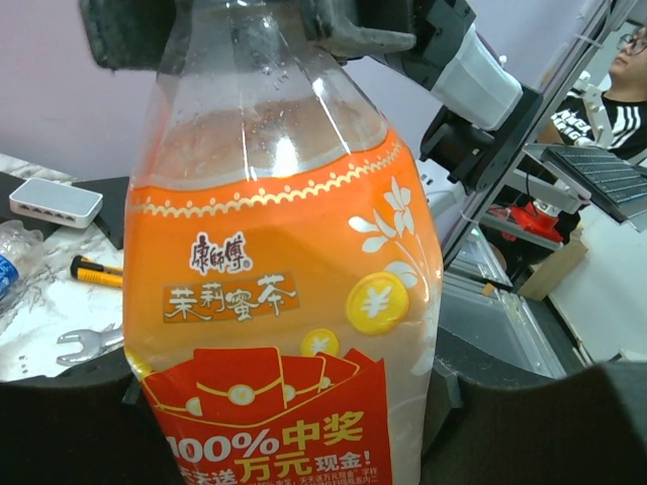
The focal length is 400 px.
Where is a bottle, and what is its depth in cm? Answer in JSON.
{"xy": [284, 262], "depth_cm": 6.6}
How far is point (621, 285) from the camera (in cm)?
220.9
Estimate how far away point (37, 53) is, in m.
0.629
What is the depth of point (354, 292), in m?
0.068
